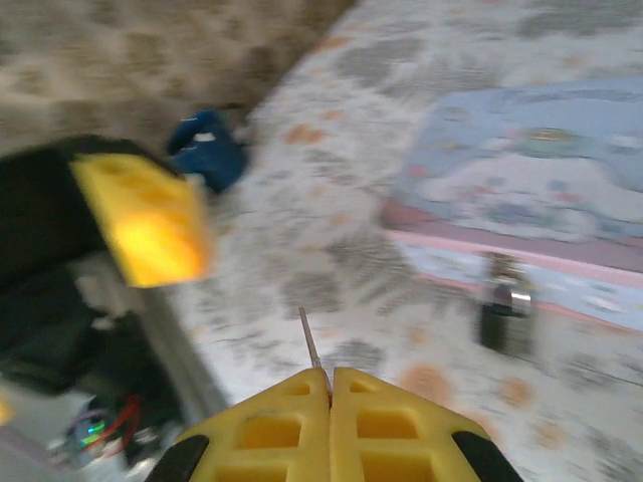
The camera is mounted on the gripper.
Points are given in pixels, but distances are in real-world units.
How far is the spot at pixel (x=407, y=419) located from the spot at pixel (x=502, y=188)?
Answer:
0.194 m
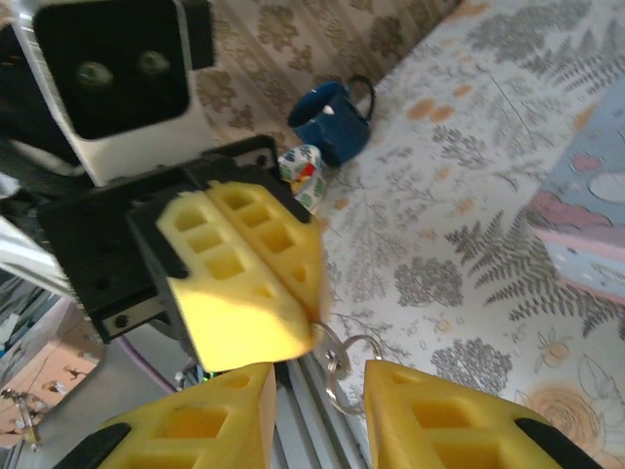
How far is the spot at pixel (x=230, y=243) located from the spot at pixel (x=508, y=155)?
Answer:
0.334 m
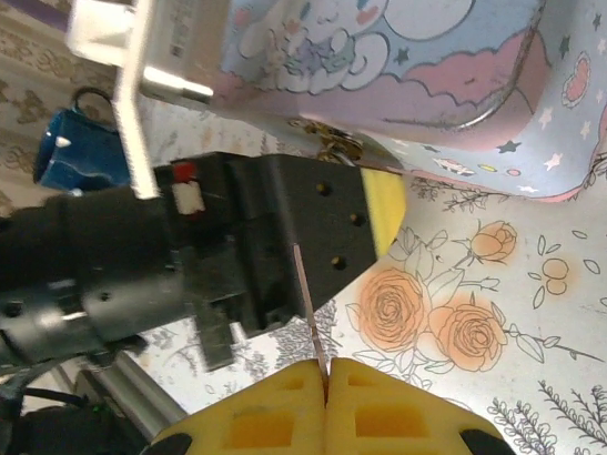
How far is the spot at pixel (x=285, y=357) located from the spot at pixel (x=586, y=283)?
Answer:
0.160 m
